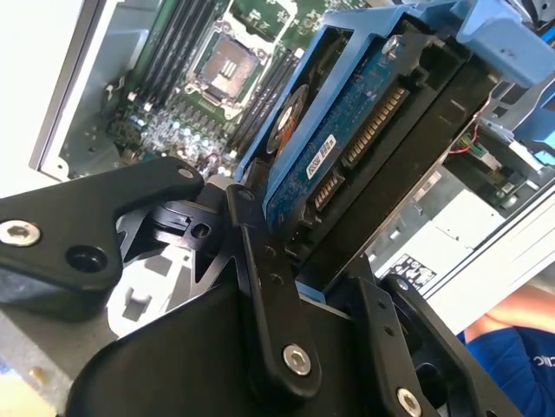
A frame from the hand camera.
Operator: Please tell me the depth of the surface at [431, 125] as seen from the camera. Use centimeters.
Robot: About 9.0 cm.
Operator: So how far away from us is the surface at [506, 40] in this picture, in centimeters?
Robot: About 7.6 cm.
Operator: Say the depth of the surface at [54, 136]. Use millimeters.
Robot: About 309 mm.
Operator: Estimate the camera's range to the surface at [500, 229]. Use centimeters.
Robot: About 34.9 cm.
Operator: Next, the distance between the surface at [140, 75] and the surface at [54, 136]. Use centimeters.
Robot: About 15.2 cm.
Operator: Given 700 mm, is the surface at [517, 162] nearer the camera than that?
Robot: Yes.
